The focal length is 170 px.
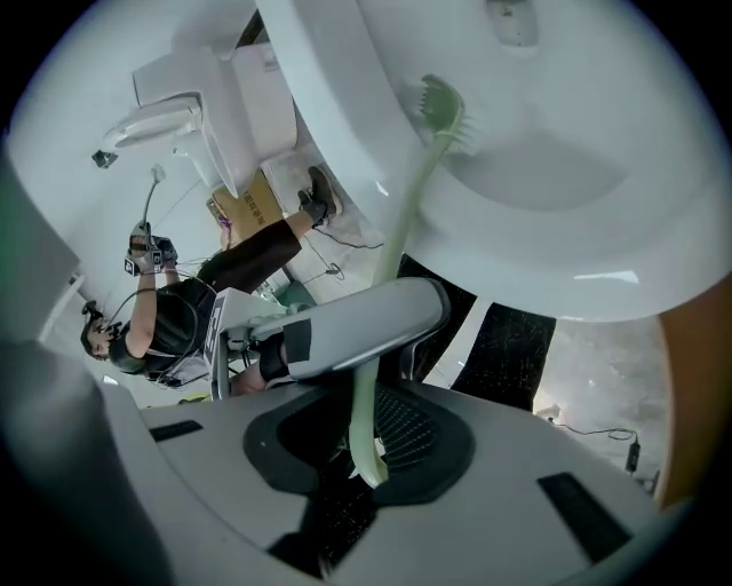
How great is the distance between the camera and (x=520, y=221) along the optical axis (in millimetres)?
113

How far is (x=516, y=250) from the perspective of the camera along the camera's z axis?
10.0 centimetres

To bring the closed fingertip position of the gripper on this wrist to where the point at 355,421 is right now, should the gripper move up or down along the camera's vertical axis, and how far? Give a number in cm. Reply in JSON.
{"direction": "down", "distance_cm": 3.2}

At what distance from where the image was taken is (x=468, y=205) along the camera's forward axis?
0.441ft

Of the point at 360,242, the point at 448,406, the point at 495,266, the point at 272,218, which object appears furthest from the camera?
the point at 272,218

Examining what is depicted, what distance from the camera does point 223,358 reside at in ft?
0.29

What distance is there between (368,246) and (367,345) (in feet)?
3.14

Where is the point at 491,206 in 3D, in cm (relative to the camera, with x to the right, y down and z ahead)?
(11.7, -7.9, 13.1)

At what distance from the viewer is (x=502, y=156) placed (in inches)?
5.69

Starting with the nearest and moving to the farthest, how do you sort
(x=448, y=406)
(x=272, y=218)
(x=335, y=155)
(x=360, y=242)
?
(x=448, y=406), (x=335, y=155), (x=360, y=242), (x=272, y=218)

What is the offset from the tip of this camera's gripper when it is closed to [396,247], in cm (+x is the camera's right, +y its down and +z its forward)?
(2.8, -8.3, 1.0)

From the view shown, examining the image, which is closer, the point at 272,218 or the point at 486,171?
the point at 486,171

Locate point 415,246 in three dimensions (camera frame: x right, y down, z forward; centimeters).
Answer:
(4.5, -4.0, 15.0)

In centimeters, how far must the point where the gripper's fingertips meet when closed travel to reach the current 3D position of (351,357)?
4.5

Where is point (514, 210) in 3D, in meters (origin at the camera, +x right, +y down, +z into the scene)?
(0.137, -0.075, 0.122)

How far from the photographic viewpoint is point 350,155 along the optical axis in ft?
0.42

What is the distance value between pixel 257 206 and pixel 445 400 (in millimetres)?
1852

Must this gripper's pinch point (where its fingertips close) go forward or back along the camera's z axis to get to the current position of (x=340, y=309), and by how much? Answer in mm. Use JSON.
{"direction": "back", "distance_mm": 30}

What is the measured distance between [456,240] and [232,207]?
1813 mm

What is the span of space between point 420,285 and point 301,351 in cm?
6.1

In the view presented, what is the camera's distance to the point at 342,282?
1.56m

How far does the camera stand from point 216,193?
3.545 feet

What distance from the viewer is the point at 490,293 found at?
123 millimetres

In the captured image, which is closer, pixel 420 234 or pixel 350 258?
pixel 420 234

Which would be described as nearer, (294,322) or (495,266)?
(294,322)

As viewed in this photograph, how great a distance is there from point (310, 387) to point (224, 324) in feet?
0.25

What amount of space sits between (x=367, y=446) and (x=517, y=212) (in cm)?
22.5
